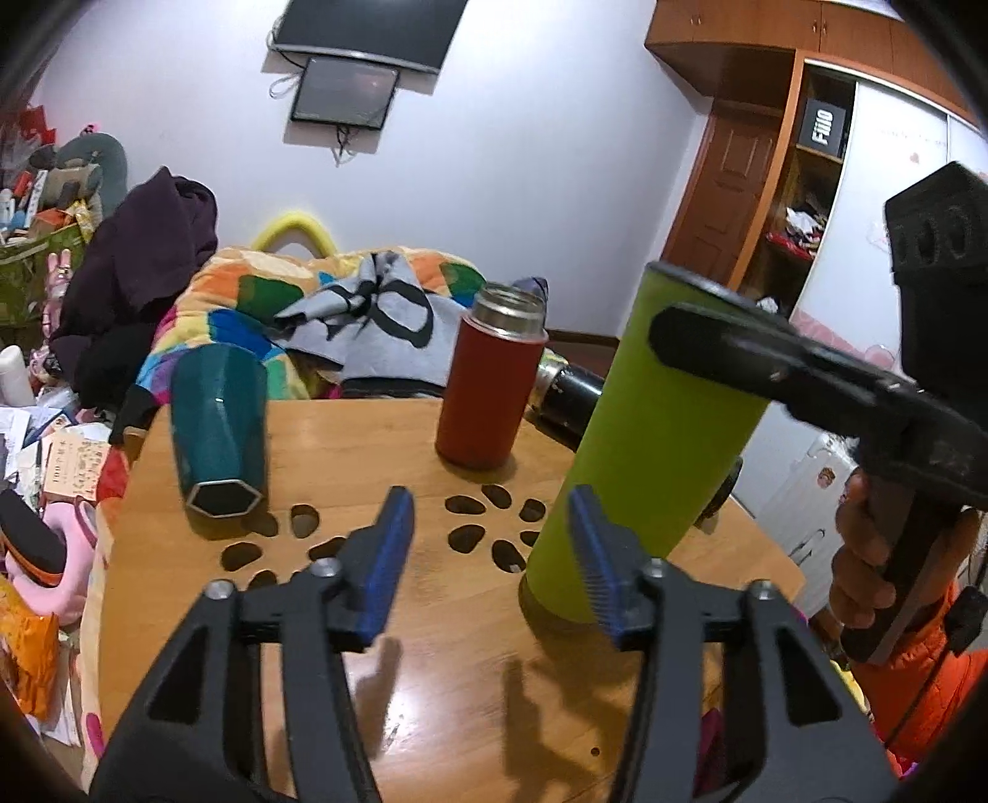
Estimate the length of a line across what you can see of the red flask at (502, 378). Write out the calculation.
Physical size ~ 5.8 cm
Endpoints: (451, 366), (533, 386)
Apparent size = sqrt((533 - 451)**2 + (386 - 366)**2) = 84 px
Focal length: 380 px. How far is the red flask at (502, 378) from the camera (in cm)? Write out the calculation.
Distance from the camera = focal length * physical size / apparent size = 380 * 5.8 / 84 = 26.2 cm
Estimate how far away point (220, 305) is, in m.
0.56
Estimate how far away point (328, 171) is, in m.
1.32
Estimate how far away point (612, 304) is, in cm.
252.9
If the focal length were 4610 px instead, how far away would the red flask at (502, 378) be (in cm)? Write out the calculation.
Distance from the camera = focal length * physical size / apparent size = 4610 * 5.8 / 84 = 318.3 cm
